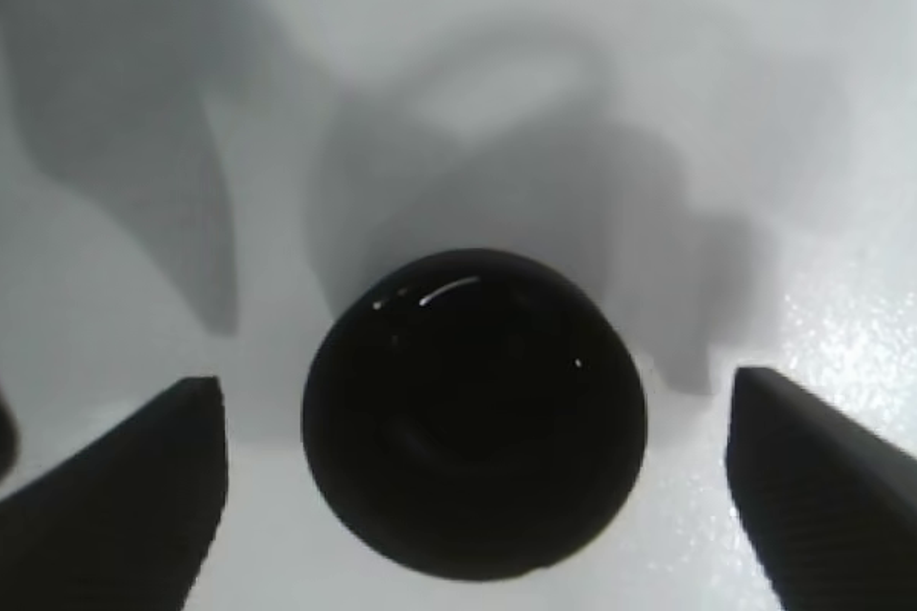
(1) fingers to the teacup seen at (473, 408) how far
(in inches)
Solution: 1.5 inches, roughly.
